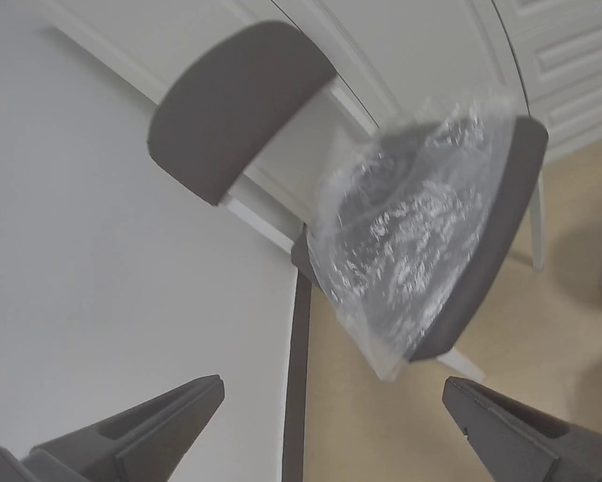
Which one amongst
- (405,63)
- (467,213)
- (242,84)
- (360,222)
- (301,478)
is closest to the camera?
(467,213)

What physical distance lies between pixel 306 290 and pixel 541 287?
0.861 metres

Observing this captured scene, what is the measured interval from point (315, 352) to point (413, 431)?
46.3 cm

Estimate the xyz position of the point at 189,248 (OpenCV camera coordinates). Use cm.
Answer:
(-35.0, 2.0, 74.3)

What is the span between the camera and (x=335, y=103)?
1.713 ft

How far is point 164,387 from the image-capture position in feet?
1.631

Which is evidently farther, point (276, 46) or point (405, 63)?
point (405, 63)

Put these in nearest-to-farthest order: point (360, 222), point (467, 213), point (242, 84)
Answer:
point (467, 213) → point (360, 222) → point (242, 84)

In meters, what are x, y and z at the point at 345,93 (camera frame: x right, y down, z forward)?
(0.100, -0.360, 0.542)

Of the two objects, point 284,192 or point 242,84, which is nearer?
point 242,84

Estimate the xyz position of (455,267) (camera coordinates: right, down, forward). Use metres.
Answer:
(0.151, 0.024, 0.209)

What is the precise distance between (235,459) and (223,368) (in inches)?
10.27

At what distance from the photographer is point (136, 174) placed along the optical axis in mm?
698

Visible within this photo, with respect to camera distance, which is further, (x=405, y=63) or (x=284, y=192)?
(x=284, y=192)

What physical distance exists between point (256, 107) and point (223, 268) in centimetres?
53.9

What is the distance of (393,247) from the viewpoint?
0.854 ft

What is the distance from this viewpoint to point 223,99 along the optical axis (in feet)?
1.311

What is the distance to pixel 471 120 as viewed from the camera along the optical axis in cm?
26.7

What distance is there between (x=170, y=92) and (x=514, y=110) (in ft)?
1.791

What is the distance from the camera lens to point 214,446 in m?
0.494

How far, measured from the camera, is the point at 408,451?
17.63 inches

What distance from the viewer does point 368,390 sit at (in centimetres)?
63.0

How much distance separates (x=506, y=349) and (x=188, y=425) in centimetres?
66.4
